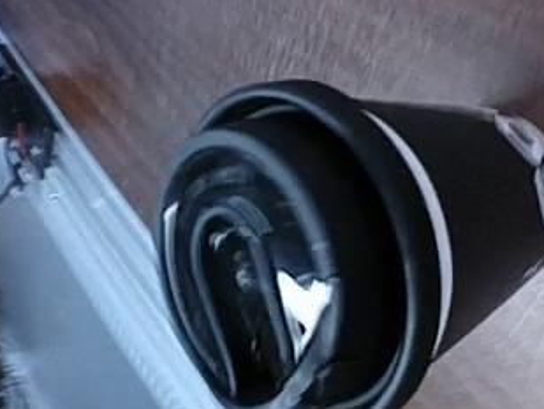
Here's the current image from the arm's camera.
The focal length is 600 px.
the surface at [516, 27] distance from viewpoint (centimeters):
19.6
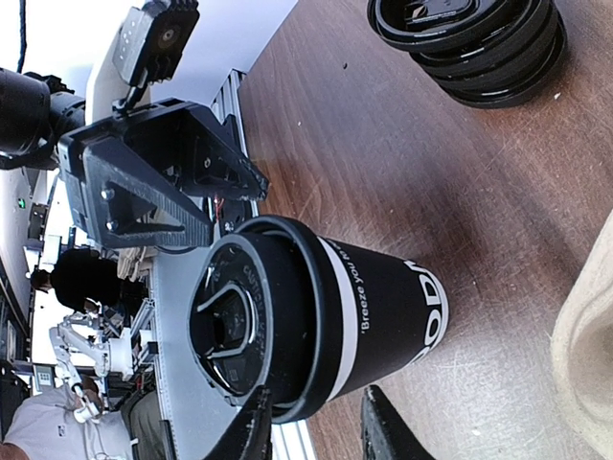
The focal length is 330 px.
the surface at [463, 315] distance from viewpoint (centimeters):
16.9
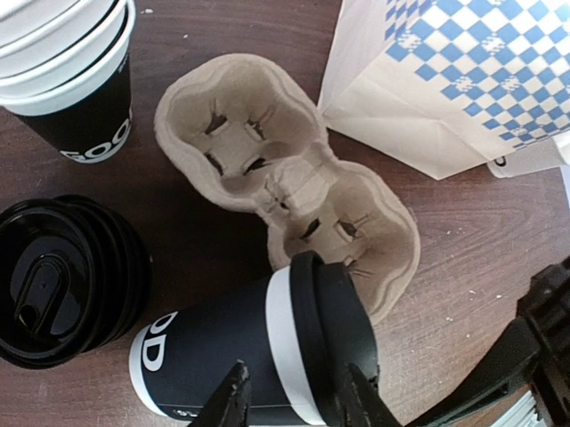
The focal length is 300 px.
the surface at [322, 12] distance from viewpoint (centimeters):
29.1
